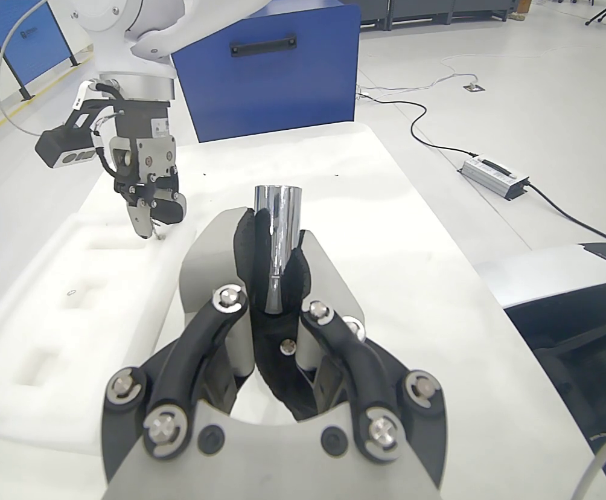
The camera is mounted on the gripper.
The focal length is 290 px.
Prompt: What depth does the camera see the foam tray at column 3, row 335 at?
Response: 0.282 metres

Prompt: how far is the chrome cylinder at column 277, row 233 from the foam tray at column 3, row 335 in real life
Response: 0.381 metres

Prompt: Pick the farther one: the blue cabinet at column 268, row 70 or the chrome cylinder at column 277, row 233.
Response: The blue cabinet

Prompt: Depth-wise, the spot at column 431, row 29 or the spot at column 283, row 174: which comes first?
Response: The spot at column 283, row 174

